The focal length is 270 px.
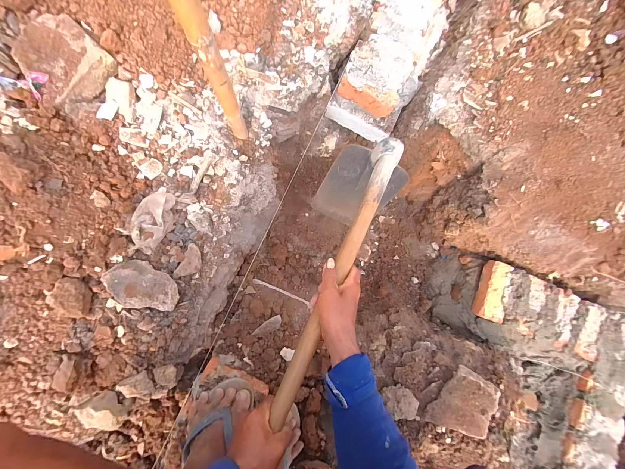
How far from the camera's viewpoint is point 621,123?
675 mm

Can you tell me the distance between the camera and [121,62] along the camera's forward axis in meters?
0.544

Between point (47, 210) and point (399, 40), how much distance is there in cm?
89.9

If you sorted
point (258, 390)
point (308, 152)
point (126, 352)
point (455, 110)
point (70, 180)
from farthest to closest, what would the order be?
point (308, 152), point (455, 110), point (258, 390), point (126, 352), point (70, 180)

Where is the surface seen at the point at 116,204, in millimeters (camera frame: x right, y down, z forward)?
(-402, -61, 562)

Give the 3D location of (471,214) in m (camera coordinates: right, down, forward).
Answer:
(0.418, -0.051, 0.721)

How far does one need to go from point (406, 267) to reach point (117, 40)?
3.067ft

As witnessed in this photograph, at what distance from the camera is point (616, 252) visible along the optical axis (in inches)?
28.56

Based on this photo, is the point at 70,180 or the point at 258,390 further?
the point at 258,390

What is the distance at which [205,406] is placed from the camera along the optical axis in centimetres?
59.1

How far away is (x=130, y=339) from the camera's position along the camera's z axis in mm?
566

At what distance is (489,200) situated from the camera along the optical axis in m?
0.694

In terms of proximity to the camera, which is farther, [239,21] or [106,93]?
[239,21]

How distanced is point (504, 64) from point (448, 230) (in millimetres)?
461

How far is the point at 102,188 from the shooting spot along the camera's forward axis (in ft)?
1.794

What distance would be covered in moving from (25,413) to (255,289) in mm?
494

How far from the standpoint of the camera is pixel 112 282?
1.778 ft

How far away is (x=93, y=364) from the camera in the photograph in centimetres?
55.1

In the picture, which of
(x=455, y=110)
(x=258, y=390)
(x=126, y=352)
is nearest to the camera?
(x=126, y=352)

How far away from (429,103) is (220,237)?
64.2cm

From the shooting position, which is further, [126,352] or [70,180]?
[126,352]

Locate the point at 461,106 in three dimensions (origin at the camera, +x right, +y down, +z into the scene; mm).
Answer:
(383, -328, 705)

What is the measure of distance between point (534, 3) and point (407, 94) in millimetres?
374
